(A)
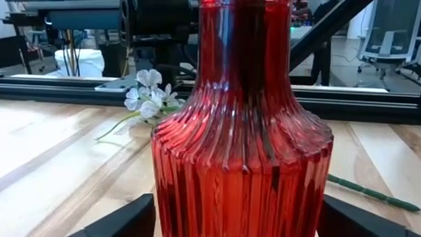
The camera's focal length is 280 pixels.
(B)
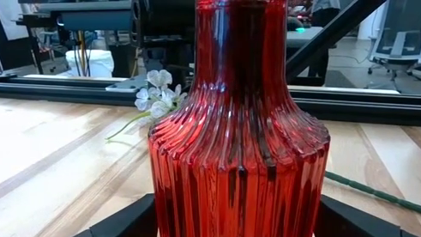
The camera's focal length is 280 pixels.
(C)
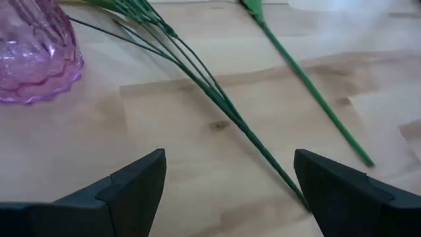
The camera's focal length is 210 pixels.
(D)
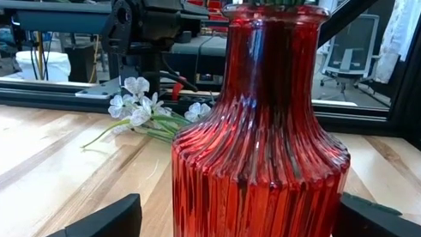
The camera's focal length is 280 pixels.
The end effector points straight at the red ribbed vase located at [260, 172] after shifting 0.3 cm right and 2.7 cm up.
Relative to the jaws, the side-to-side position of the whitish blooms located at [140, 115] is 8.3 cm left.
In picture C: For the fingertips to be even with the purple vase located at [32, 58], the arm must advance 2.7 cm.
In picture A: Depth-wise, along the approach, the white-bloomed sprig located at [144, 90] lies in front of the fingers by 26.0 cm.
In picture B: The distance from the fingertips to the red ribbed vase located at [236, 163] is 4.4 cm.
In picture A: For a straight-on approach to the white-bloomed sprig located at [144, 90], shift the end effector 9.5 cm left and 1.5 cm up.
